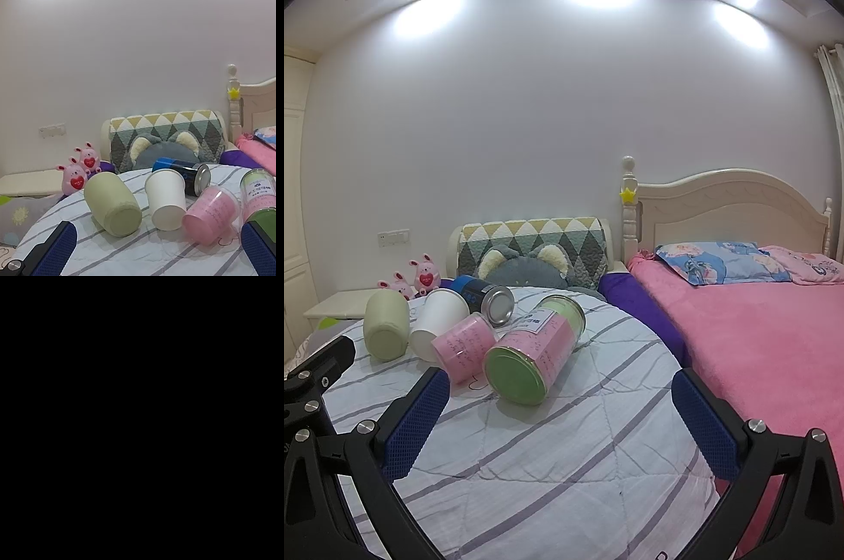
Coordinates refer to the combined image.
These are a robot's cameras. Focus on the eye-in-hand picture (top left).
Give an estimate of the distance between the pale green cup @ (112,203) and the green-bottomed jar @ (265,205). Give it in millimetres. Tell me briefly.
Close to 207 millimetres.

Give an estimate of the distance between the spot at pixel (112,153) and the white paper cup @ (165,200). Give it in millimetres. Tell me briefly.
Close to 879 millimetres.

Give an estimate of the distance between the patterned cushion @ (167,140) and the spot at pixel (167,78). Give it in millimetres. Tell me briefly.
Close to 436 millimetres.

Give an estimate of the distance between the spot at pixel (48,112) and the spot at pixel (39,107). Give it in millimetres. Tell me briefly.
Close to 94 millimetres.

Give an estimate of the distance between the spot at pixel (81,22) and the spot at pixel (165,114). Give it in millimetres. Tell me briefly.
Close to 894 millimetres.

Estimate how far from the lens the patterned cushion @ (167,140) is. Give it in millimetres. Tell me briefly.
Roughly 1055 millimetres.

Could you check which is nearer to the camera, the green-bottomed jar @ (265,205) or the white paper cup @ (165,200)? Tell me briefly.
That would be the green-bottomed jar.

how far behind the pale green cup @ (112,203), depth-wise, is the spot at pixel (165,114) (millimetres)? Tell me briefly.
About 939 millimetres further away.

